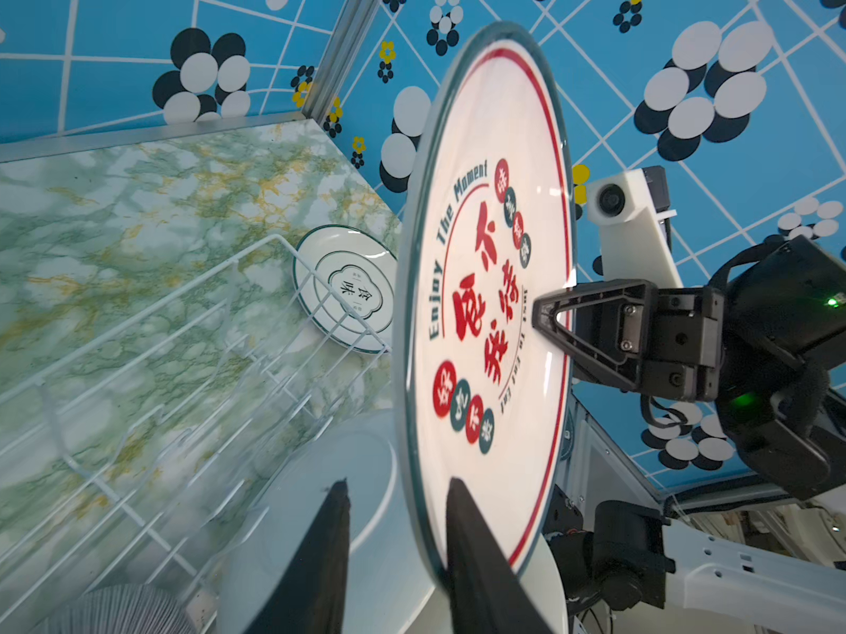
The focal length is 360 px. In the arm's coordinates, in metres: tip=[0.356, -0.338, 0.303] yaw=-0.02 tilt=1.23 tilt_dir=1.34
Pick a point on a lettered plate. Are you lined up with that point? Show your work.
Lettered plate: pixel (480, 377)
Where the gripper would land if lowered vertically: (392, 499)
Offset right in the image: about 0.044 m
Offset up in the image: about 0.048 m
Image right, in the arm's axes = (cos(yaw), sin(yaw)) = (cos(-0.02), sin(-0.02)) = (1.000, -0.020)
Image up, in the arm's axes = (-sin(yaw), cos(yaw)) = (0.020, 1.000)
Move = offset right * image right + offset up * image up = 0.044 * (1.000, -0.020) + 0.048 * (0.020, 1.000) = (0.045, 0.047) m
New position = tip + move = (0.356, -0.338) + (0.045, 0.047) = (0.401, -0.291) m
Distance to move = sqrt(0.045^2 + 0.047^2) = 0.065 m
Lined up (within 0.02 m)? 0.065 >= 0.02, so no
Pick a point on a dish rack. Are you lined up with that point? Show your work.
Dish rack: pixel (100, 481)
Where the gripper would land if lowered vertically: (392, 499)
Offset right in the image: about -0.092 m
Offset up in the image: about 0.055 m
Image right, in the arm's axes = (cos(yaw), sin(yaw)) = (cos(-0.02), sin(-0.02)) = (1.000, -0.020)
Image up, in the arm's axes = (-sin(yaw), cos(yaw)) = (0.020, 1.000)
Move = offset right * image right + offset up * image up = -0.092 * (1.000, -0.020) + 0.055 * (0.020, 1.000) = (-0.091, 0.057) m
New position = tip + move = (0.356, -0.338) + (-0.091, 0.057) = (0.265, -0.281) m
Distance to move = sqrt((-0.091)^2 + 0.057^2) = 0.107 m
Lined up (within 0.02 m)? 0.107 >= 0.02, so no
